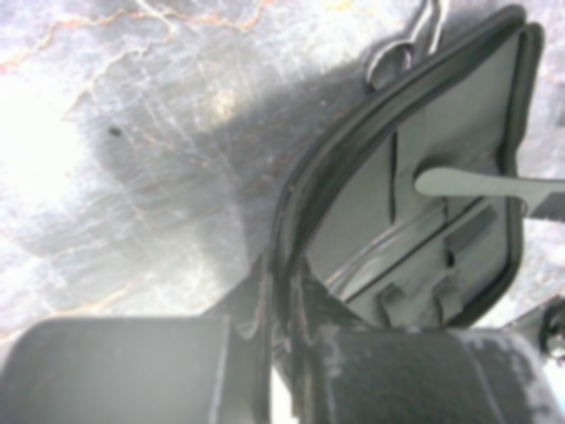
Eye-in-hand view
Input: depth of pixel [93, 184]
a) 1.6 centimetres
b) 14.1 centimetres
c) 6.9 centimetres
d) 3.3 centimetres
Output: b) 14.1 centimetres
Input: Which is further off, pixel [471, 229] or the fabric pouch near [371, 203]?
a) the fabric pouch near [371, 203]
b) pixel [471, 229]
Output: b) pixel [471, 229]
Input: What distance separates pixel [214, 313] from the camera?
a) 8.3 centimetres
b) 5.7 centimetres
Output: a) 8.3 centimetres
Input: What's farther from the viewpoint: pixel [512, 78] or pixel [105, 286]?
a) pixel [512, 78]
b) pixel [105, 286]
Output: a) pixel [512, 78]
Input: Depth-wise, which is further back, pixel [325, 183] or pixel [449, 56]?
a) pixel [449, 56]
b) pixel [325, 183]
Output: a) pixel [449, 56]
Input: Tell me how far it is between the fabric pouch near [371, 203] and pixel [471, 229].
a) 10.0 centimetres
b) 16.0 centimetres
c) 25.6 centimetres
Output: a) 10.0 centimetres
